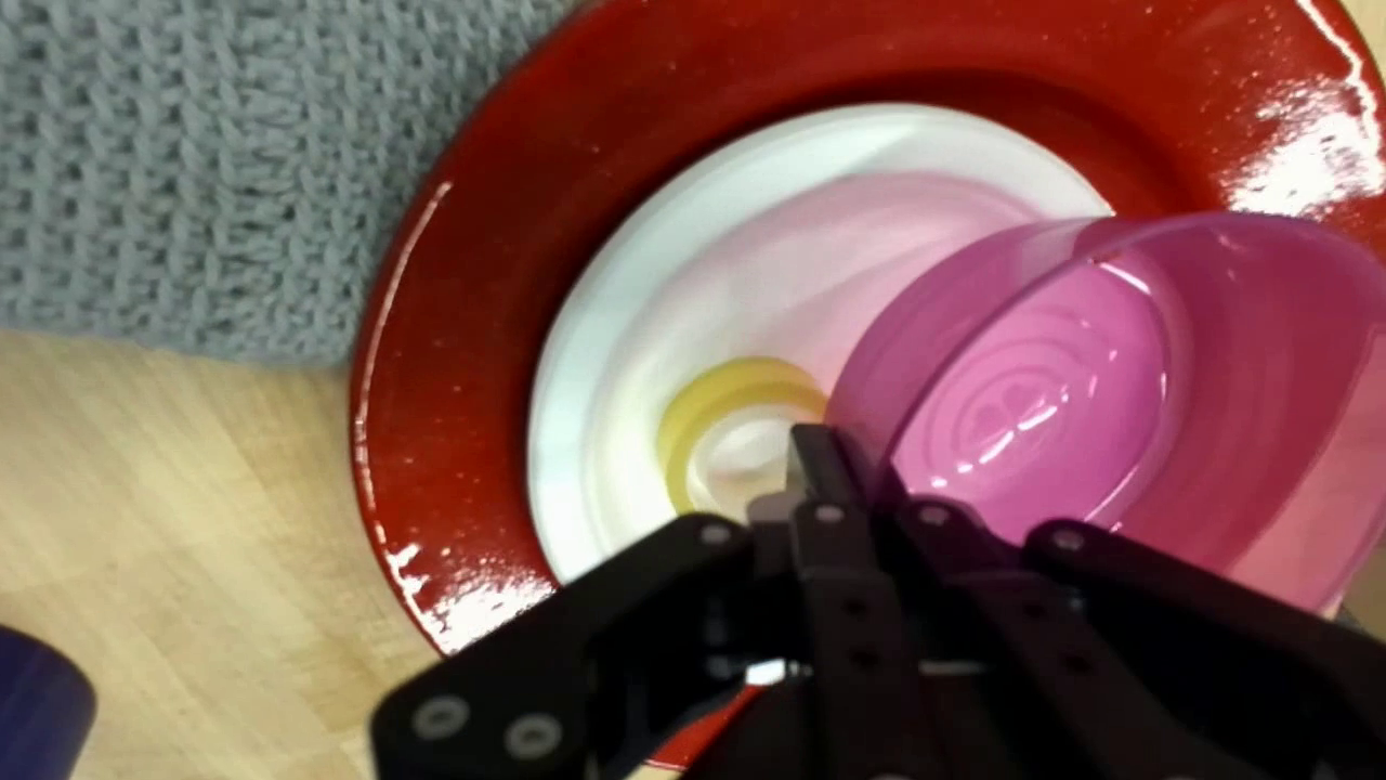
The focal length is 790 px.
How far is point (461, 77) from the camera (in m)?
0.149
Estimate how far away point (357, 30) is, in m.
0.142
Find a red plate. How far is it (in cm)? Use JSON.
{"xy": [467, 326], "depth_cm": 16.9}
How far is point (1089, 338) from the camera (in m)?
0.185
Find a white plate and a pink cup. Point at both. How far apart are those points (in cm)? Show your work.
White plate: at (922, 135), depth ≈ 16.5 cm
Pink cup: at (1030, 368), depth ≈ 18.7 cm
Gap across the image ≈ 5.7 cm
Depth gap = 18.7 - 16.5 = 2.2 cm
Total distance = √(gap across the image² + depth gap²) = √(5.7² + 2.2²) = 6.1 cm
